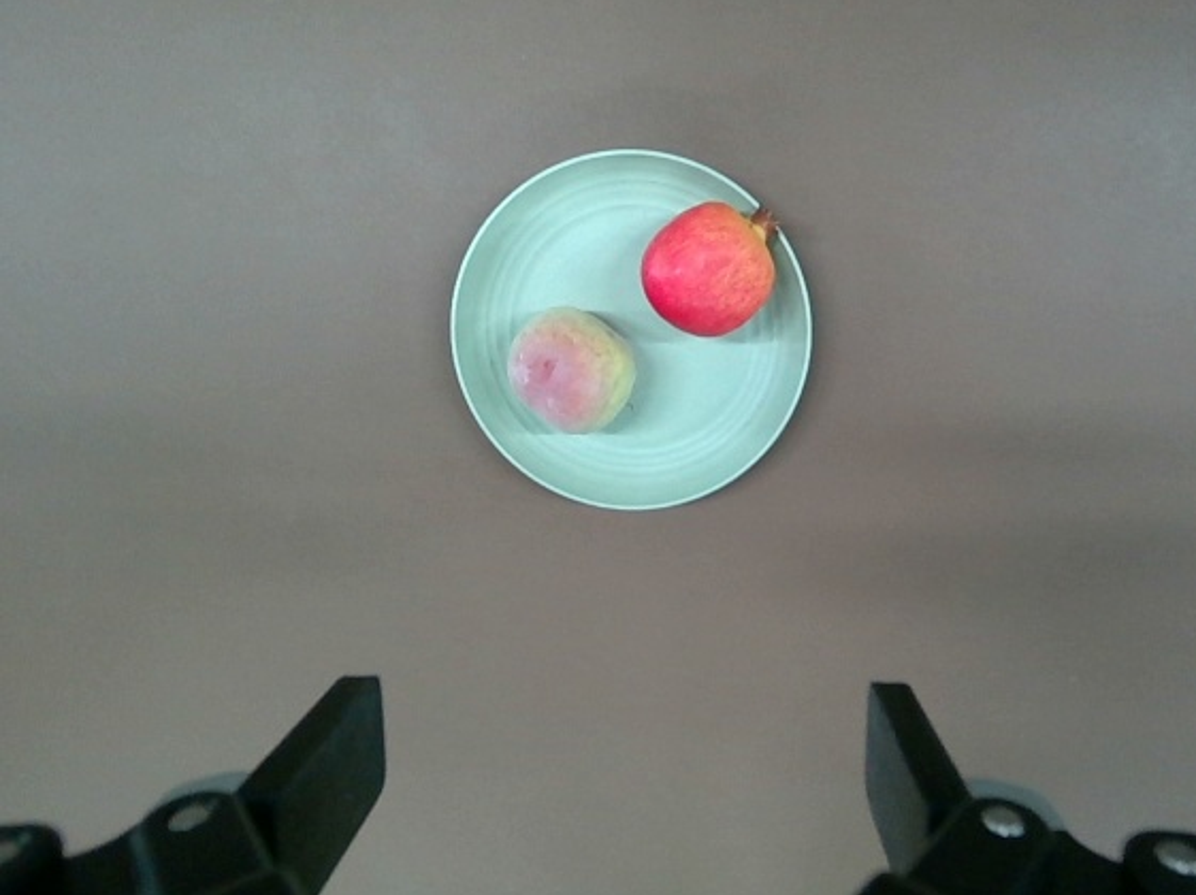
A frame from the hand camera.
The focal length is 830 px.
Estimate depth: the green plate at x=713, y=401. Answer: 54.1 centimeters.
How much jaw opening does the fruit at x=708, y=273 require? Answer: 7.5 centimeters.
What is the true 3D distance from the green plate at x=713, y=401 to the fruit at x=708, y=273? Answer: 10.9 centimeters.
